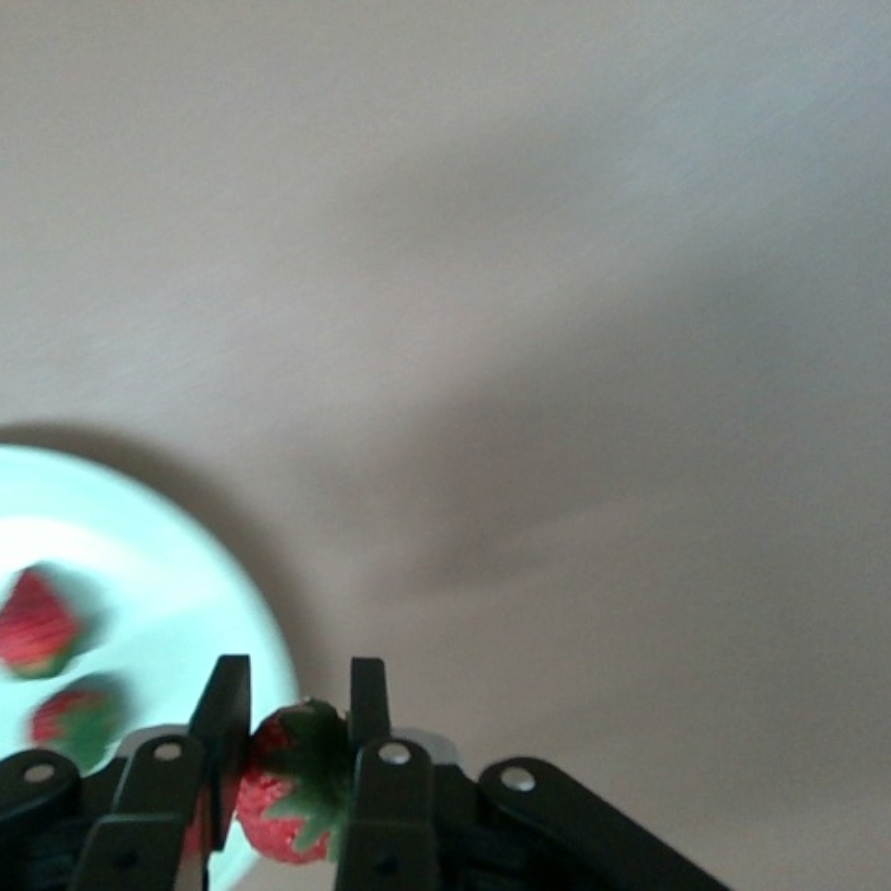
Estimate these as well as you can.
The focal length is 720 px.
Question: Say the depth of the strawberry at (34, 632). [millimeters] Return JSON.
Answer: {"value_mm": 240}

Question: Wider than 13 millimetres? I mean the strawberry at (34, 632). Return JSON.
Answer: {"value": true}

